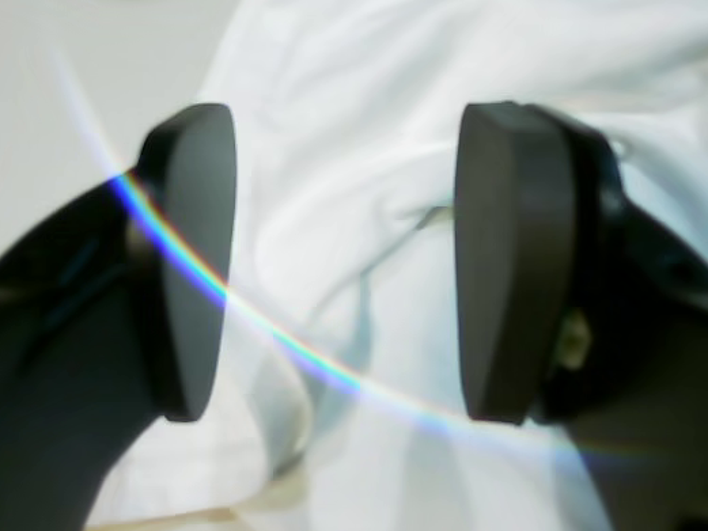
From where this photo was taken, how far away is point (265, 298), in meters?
0.233 m

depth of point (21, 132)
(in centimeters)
25.9 cm

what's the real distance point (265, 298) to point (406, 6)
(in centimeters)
12.0 cm

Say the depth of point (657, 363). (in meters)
0.081 m

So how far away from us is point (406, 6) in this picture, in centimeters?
26.4 cm

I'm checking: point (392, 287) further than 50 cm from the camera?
no

